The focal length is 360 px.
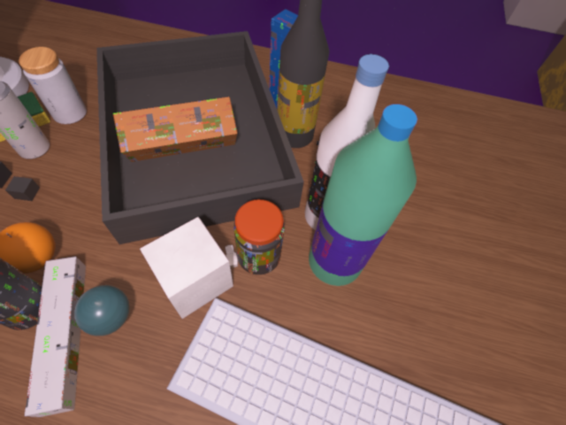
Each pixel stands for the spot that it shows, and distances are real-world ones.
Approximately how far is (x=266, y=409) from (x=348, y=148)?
337 mm

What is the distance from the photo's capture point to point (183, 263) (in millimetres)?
467

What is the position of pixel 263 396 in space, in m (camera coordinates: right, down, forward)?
(-0.025, 0.234, 0.463)

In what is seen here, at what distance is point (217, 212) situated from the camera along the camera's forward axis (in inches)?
22.74

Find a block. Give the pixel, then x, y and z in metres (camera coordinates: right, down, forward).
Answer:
(22,189), at (-0.422, -0.038, 0.589)

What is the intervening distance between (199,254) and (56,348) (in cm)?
21.3

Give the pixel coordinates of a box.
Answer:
[189, 266]

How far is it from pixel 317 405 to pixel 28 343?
1.299 ft

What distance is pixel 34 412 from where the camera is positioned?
423 millimetres

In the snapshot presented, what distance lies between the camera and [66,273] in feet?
1.678

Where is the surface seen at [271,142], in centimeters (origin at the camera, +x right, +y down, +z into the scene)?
(-2.3, -13.6, 70.4)

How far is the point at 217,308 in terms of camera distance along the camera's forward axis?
51.8cm

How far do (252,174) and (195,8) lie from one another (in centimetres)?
197.7

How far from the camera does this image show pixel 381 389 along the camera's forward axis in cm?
47.6

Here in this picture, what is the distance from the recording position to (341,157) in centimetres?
38.2

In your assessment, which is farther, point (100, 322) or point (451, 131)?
point (451, 131)

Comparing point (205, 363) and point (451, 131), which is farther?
point (451, 131)

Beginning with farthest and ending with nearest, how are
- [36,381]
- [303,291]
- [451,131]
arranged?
[451,131] > [303,291] > [36,381]

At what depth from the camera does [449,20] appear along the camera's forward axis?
228.4 centimetres
